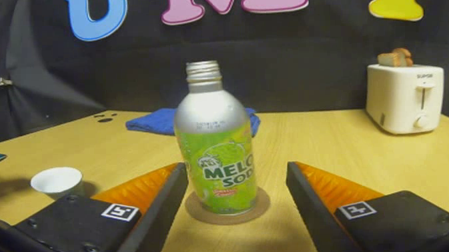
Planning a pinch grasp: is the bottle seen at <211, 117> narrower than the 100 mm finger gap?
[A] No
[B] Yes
B
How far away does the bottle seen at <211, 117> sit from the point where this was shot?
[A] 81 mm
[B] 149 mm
B
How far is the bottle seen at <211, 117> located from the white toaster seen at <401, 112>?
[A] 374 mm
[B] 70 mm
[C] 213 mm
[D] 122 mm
A
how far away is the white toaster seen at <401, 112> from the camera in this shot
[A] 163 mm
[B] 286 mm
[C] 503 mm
B
